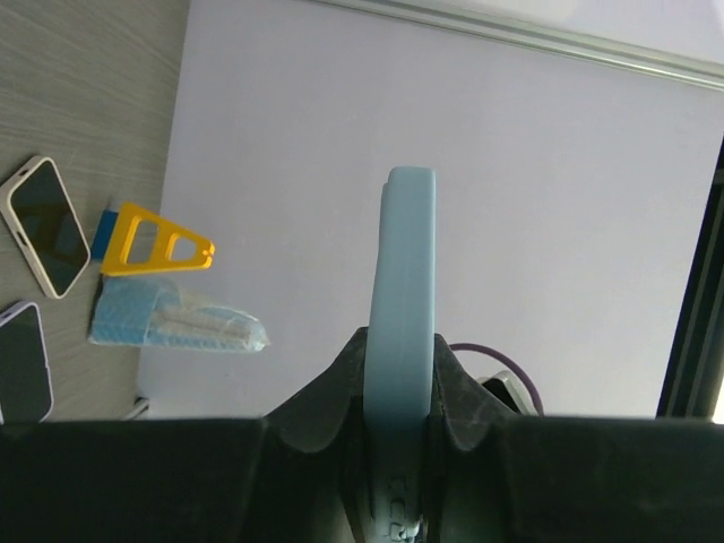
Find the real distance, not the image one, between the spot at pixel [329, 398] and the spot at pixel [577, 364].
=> 34.8 in.
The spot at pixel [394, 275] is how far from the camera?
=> 4.0 in.
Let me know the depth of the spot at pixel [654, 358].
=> 33.6 in.
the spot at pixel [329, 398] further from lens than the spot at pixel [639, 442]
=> Yes.
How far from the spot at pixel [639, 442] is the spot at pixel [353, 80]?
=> 33.6 in.
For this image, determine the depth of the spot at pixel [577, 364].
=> 33.9 in.
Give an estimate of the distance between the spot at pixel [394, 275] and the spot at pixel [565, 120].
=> 32.7 in.
